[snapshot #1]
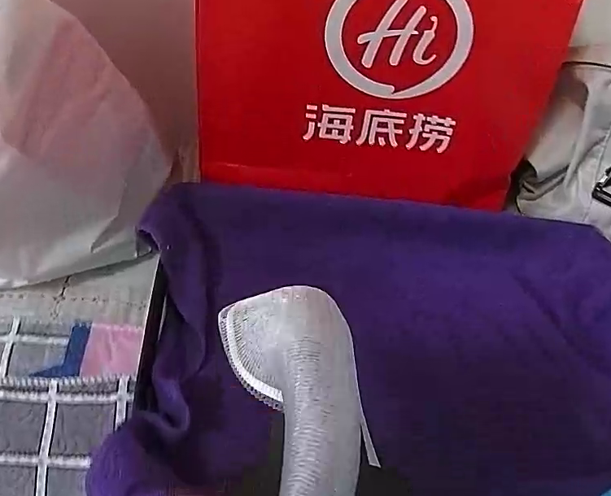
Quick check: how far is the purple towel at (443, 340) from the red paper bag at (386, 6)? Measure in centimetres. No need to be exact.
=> 20 centimetres
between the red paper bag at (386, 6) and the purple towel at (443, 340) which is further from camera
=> The purple towel
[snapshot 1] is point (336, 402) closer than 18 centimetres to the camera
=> Yes
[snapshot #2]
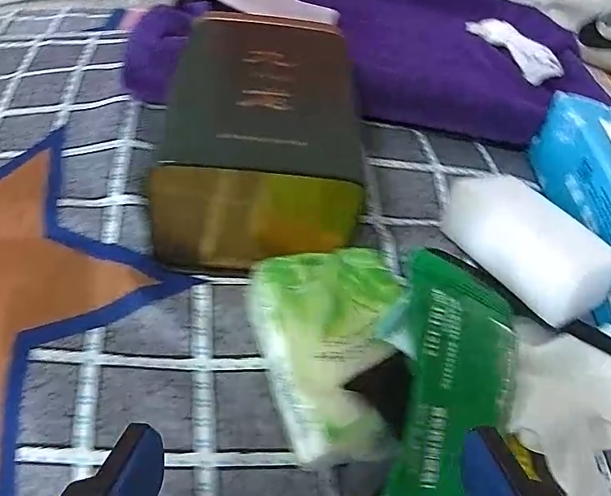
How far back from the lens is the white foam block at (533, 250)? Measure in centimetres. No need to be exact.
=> 20 centimetres
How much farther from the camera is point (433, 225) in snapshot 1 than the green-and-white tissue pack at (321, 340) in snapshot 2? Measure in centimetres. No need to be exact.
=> 18 centimetres
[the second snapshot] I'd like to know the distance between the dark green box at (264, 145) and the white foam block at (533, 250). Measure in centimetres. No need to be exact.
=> 12 centimetres
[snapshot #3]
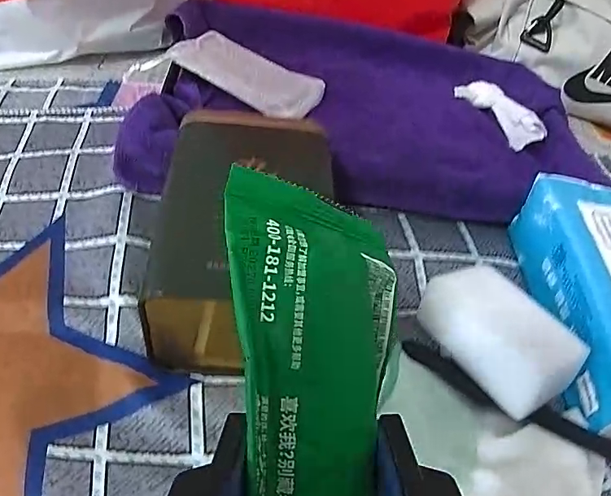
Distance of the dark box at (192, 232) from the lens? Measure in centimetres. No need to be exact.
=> 20 centimetres
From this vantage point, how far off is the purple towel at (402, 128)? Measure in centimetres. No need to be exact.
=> 38 centimetres
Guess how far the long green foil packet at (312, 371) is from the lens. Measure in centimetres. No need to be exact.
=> 11 centimetres
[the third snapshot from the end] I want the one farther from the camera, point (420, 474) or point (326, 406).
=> Point (420, 474)
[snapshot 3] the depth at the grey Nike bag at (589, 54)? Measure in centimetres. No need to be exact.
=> 43 centimetres
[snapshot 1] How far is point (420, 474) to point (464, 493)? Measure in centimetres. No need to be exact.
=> 4 centimetres
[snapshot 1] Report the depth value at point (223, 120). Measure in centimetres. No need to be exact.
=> 30 centimetres
